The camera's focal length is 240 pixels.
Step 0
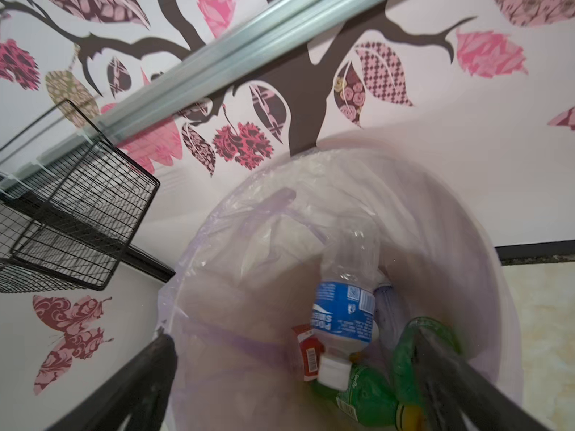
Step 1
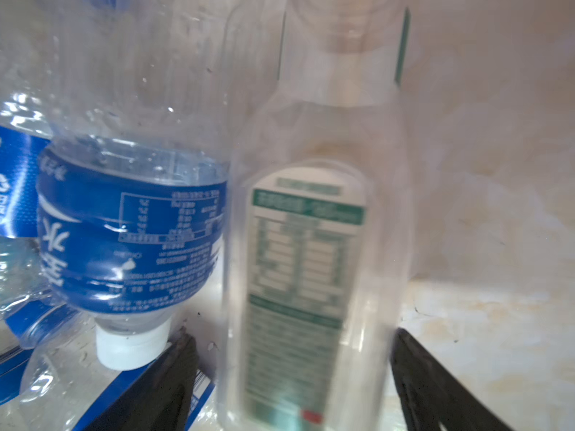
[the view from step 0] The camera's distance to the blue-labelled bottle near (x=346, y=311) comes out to 27.1 centimeters.
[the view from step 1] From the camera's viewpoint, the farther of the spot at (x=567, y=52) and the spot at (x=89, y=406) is the spot at (x=89, y=406).
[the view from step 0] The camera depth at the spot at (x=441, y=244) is 22.4 centimeters.
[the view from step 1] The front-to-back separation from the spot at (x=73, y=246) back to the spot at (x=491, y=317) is 3.8 centimeters.
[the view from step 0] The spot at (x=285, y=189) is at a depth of 30.1 centimeters.
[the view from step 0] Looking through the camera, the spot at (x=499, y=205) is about 35.6 centimeters away.
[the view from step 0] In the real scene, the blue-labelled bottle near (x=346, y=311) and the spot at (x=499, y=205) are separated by 28.9 centimeters, point to point.
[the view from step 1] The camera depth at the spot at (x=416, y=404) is 8.1 centimeters.
